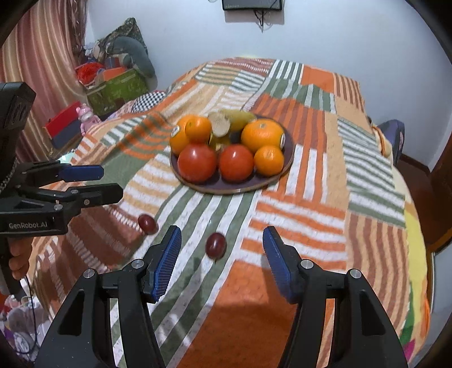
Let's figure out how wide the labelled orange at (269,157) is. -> about 37 mm
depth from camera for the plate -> about 221 mm
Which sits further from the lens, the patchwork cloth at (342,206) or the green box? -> the green box
